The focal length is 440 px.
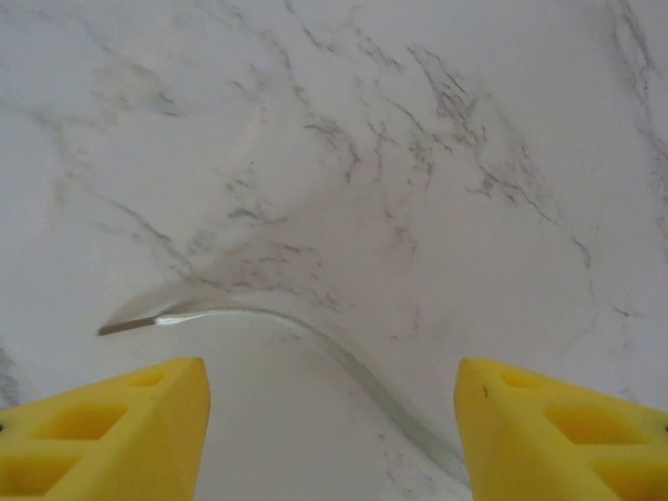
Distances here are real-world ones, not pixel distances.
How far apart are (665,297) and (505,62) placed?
0.502ft

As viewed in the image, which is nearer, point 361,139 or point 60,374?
point 60,374

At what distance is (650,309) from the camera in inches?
8.92

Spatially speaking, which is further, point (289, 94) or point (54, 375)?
point (289, 94)

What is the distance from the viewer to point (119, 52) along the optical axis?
131 mm

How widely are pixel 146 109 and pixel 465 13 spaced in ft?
0.444

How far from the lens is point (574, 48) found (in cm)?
20.5

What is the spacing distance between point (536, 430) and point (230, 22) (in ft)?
0.478

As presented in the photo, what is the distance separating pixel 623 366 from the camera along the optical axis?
219 millimetres

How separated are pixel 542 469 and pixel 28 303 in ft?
0.438

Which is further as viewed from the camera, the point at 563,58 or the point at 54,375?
the point at 563,58

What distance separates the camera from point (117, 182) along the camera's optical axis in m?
0.131

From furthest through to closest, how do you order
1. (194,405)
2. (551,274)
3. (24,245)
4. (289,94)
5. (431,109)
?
(551,274)
(431,109)
(289,94)
(24,245)
(194,405)

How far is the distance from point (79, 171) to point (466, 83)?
0.150 m

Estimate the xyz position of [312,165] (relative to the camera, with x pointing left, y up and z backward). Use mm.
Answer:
(8, 30, -155)

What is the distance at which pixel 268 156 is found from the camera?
5.88 inches

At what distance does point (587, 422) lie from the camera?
0.072 meters

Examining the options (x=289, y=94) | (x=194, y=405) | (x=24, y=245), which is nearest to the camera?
(x=194, y=405)

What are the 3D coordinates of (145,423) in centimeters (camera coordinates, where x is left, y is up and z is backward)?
(2.9, -2.7, -6.6)

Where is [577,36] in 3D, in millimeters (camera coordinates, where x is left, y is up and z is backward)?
(-117, 103, -206)

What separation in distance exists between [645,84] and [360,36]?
164mm

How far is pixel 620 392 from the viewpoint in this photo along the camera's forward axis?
0.715ft

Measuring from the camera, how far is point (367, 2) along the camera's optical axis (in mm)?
163
